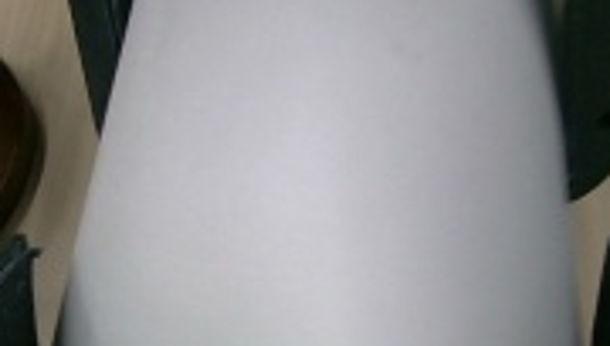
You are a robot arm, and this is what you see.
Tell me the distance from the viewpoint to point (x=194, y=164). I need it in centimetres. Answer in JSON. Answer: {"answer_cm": 8.1}
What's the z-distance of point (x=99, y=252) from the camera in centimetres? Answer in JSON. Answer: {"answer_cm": 8.4}
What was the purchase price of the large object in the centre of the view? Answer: The photo does not show what the object in the centre cost, so its price cannot be determined.
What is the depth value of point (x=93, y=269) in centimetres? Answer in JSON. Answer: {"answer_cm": 8.4}
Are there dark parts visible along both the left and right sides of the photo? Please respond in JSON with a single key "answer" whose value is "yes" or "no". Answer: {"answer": "yes"}
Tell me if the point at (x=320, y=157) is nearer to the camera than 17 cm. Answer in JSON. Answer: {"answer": true}
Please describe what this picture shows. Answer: The picture shows a smooth, pale grey or white surface filling most of the view, with dark parts at the sides, a light beige surface behind, and part of a brown, rounded object at the left edge.
